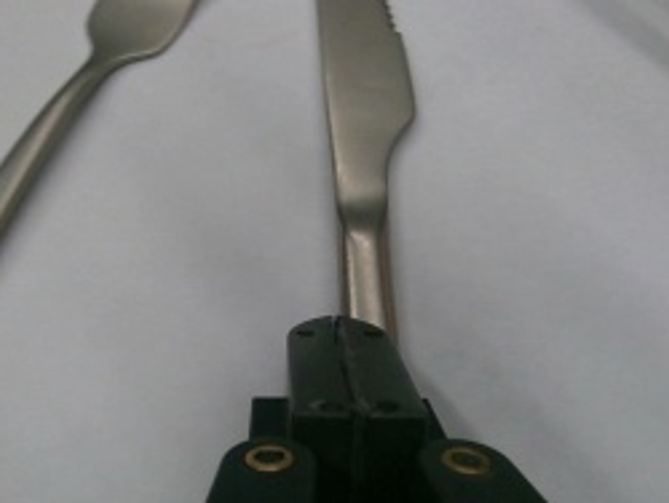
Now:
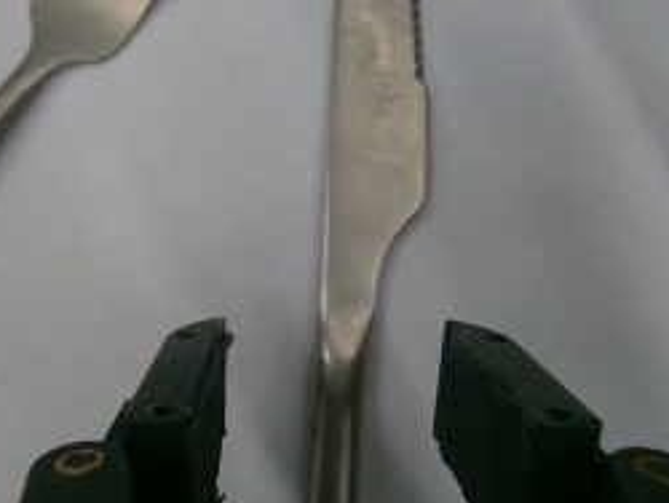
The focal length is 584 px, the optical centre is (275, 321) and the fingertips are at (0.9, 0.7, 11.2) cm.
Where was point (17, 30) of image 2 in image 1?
[78, 50]
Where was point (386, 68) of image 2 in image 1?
[365, 24]
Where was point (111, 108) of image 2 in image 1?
[170, 86]
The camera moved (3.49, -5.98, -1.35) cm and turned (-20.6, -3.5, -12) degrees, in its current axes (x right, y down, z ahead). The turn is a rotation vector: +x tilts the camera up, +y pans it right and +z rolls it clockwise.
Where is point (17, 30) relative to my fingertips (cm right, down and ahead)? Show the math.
Same point in image 1: (78, 50)
Lens distortion: small
Corrected for the turn = (78, 50) rotated by (20.6, 3.5, 12) degrees = (167, -310)
Shift in y = -310 − 30 = -340 px
Pixels from centre = -310 − 321 = -631 px
Depth = (focal length × move down − pixels from centre × move ahead) ÷ shift = (584 × (-5.98) − (-631) × (-1.35)) ÷ (-340) = (-3492.32 − 851.85) ÷ (-340) = -4344.17 ÷ (-340) = 12.8 cm
Right of the camera = (x − centre x) × depth ÷ focal length = (17 − 275) × 12.8 ÷ 584 = -5.7 cm
Down from the camera = (y − centre y) × depth ÷ focal length = (30 − 321) × 12.8 ÷ 584 = -6.4 cm
Offset = (right, down, depth) − fingertips = (-5.7, -6.4, 12.8) − (0.9, 0.7, 11.2) = (-6.6, -7.1, 1.6) cm
Between the fingers? no
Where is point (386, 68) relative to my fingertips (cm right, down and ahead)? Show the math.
Same point in image 1: (365, 24)
Lens distortion: small
Corrected for the turn = (365, 24) rotated by (20.6, 3.5, 12) degrees = (543, -282)
Shift in y = -282 − 68 = -350 px
Pixels from centre = -282 − 321 = -603 px
Depth = (focal length × move down − pixels from centre × move ahead) ÷ shift = (584 × (-5.98) − (-603) × (-1.35)) ÷ (-350) = (-3492.32 − 814.05) ÷ (-350) = -4306.37 ÷ (-350) = 12.3 cm
Right of the camera = (x − centre x) × depth ÷ focal length = (386 − 275) × 12.3 ÷ 584 = 2.3 cm
Down from the camera = (y − centre y) × depth ÷ focal length = (68 − 321) × 12.3 ÷ 584 = -5.3 cm
Offset = (right, down, depth) − fingertips = (2.3, -5.3, 12.3) − (0.9, 0.7, 11.2) = (1.4, -6.0, 1.1) cm
Between the fingers? no
